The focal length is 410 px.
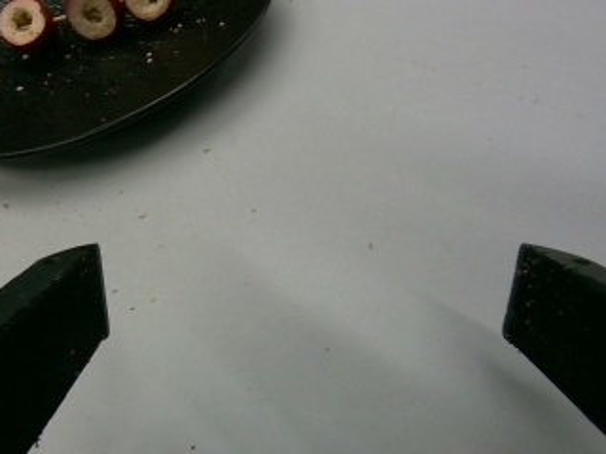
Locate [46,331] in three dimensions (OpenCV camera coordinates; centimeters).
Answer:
(-4.3, 1.8, 6.5)

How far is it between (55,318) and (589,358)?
92mm

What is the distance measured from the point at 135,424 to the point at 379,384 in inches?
2.67

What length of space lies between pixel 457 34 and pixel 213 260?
0.150m

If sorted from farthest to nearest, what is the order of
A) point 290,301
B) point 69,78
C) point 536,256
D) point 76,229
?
point 69,78 > point 76,229 > point 290,301 > point 536,256

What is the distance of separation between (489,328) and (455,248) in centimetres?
2.6

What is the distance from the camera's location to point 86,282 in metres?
0.077

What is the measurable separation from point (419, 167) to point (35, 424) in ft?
0.436

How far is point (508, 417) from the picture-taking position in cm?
10.2

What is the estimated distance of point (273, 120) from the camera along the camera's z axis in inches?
6.91

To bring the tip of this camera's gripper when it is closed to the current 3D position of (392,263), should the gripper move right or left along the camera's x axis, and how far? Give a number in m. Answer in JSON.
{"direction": "right", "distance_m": 0.029}

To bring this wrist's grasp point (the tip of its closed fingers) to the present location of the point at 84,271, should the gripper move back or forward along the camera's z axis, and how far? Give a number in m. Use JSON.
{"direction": "back", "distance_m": 0.036}

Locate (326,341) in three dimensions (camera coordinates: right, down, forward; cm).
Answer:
(0.6, 3.2, 11.8)

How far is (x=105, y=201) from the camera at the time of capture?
0.531ft

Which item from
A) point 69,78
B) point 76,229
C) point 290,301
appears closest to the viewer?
point 290,301

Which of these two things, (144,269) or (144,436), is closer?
(144,436)

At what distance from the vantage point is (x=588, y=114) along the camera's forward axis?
0.505 feet

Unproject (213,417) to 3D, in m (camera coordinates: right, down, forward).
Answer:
(-0.024, 0.052, 0.109)

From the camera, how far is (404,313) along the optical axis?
0.392 feet

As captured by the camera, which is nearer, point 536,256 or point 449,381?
point 536,256

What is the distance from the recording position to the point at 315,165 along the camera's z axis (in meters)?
0.157

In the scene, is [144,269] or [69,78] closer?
[144,269]

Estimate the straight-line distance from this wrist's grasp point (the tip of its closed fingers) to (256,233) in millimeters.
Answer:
34

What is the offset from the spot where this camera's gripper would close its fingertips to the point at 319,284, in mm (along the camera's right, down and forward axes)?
(6, 9, 15)

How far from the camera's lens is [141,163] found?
17.2cm

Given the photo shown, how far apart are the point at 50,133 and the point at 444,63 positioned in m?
0.170

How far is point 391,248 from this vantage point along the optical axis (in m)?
0.132
